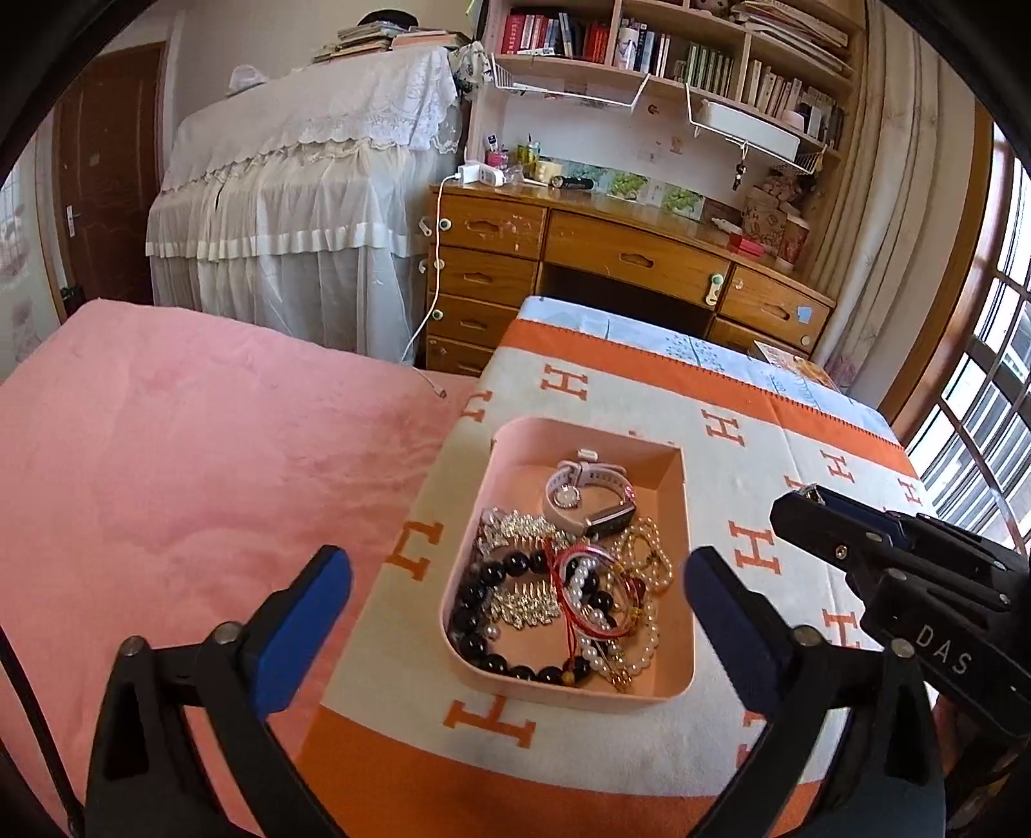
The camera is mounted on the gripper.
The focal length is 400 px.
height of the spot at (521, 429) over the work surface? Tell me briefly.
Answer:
It's 4.0 cm up.
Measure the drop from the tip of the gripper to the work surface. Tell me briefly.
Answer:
The drop is 10.7 cm.
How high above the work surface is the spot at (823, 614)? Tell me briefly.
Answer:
Its height is 0.0 cm.
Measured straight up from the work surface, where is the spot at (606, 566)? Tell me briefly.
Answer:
Its height is 1.7 cm.
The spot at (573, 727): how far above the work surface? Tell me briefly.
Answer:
Its height is 0.0 cm.
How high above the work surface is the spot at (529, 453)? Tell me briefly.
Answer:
Its height is 1.6 cm.
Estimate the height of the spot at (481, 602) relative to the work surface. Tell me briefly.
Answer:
Its height is 1.6 cm.
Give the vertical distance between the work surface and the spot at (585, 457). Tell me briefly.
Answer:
Its height is 2.4 cm.
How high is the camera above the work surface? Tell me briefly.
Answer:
It's 22.1 cm up.
